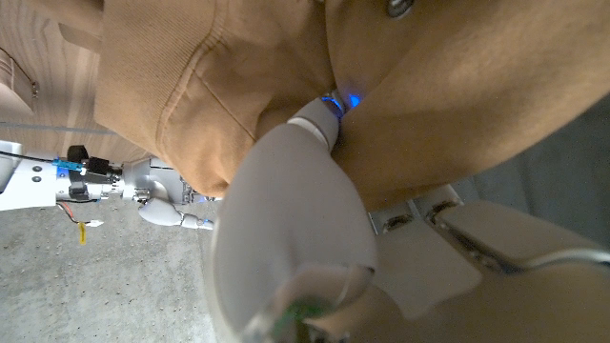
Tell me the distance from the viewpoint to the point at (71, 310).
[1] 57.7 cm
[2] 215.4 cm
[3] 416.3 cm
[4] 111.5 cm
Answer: 1
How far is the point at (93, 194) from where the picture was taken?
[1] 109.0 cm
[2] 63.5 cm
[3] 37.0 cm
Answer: 3
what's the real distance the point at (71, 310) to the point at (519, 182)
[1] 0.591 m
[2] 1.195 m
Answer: 2
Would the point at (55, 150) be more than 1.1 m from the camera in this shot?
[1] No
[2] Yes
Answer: 1
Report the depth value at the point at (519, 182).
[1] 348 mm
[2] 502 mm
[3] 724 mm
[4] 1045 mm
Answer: 2
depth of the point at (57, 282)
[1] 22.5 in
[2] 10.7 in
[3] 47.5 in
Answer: 1
